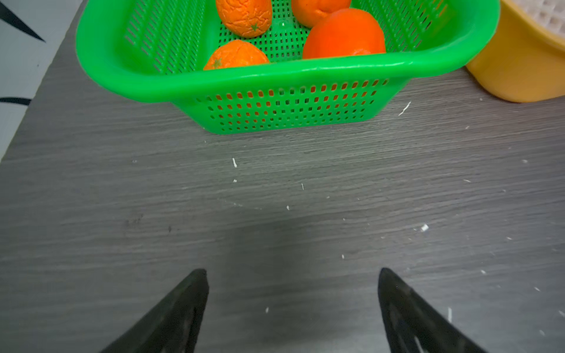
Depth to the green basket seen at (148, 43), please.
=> The camera is 16.1 cm from the green basket.
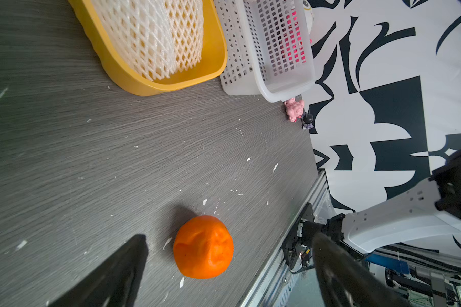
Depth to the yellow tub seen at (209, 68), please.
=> The camera is 24.2 cm from the yellow tub.
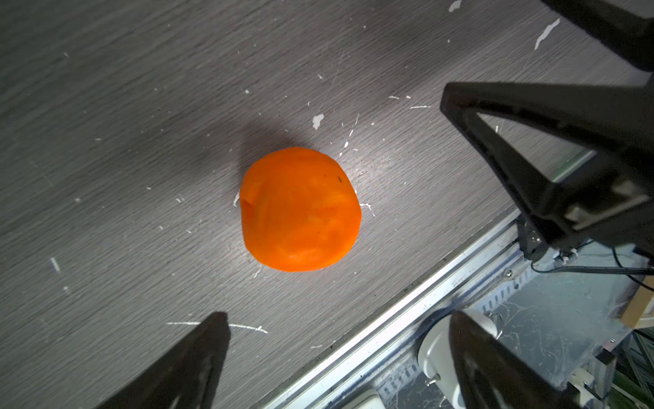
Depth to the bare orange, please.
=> The camera is 11.0 cm from the bare orange.
